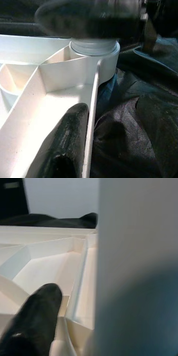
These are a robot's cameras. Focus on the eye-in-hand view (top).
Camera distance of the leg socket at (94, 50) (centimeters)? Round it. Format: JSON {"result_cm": 14}
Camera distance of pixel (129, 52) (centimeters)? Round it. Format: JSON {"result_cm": 19}
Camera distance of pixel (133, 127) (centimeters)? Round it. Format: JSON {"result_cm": 12}
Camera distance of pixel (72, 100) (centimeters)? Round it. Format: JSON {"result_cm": 15}
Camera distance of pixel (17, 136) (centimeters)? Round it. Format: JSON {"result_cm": 11}
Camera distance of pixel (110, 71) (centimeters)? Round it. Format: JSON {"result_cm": 15}
